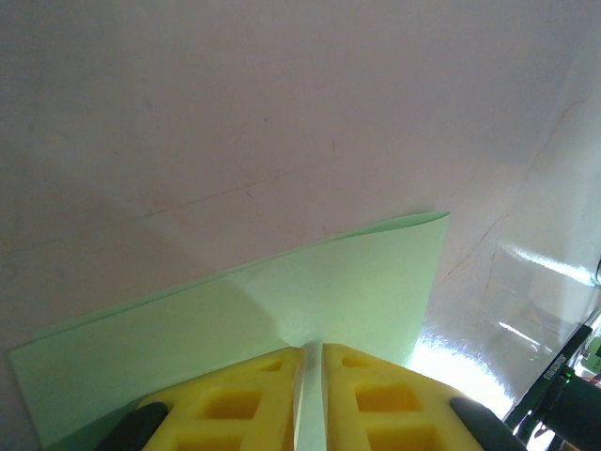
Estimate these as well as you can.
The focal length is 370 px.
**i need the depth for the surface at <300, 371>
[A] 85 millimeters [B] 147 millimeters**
[A] 85 millimeters

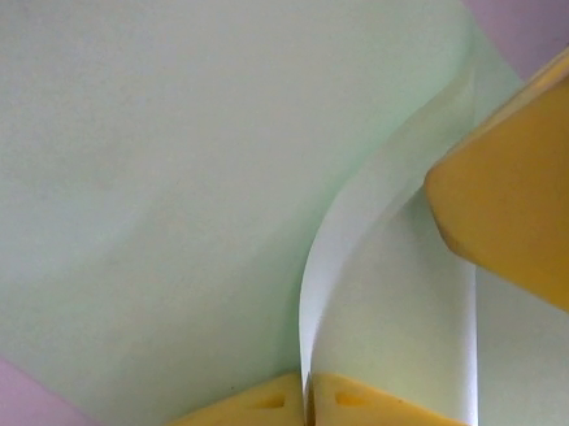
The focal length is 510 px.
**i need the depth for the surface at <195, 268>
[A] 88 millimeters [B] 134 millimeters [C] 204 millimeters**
[A] 88 millimeters

